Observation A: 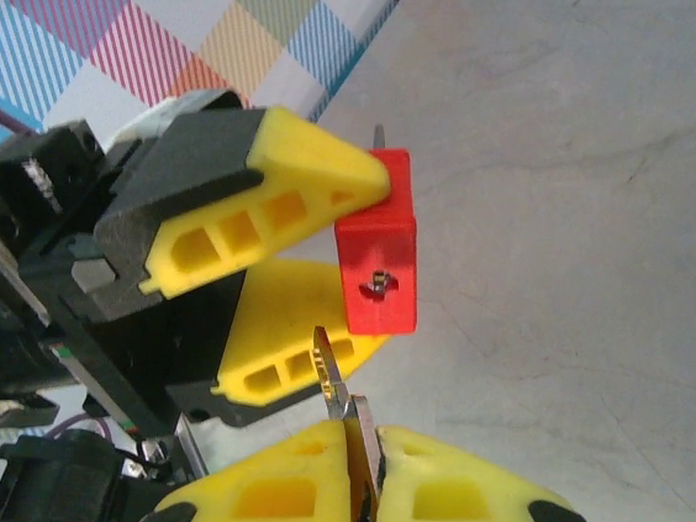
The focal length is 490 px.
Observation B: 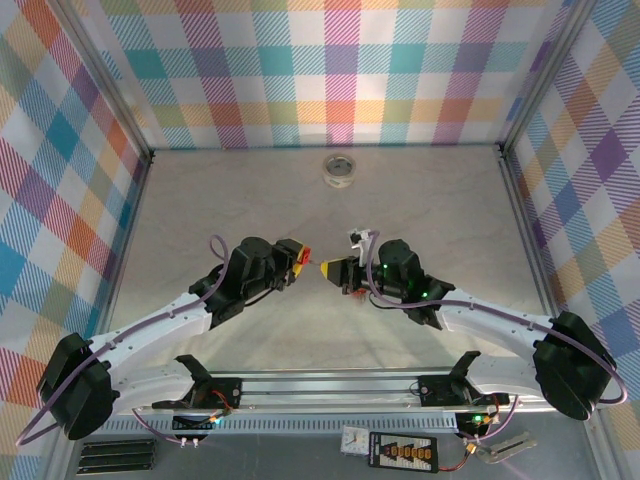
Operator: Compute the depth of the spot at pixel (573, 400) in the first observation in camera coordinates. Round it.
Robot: Depth: 25 centimetres.
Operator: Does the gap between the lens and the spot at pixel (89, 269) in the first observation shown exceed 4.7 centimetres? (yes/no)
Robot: Yes.
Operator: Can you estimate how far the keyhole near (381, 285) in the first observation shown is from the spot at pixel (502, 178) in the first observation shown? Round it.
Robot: Around 26 centimetres.
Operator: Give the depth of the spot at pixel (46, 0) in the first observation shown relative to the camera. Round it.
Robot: It's 53 centimetres away.
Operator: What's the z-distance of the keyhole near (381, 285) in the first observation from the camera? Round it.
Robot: Depth: 13 centimetres.
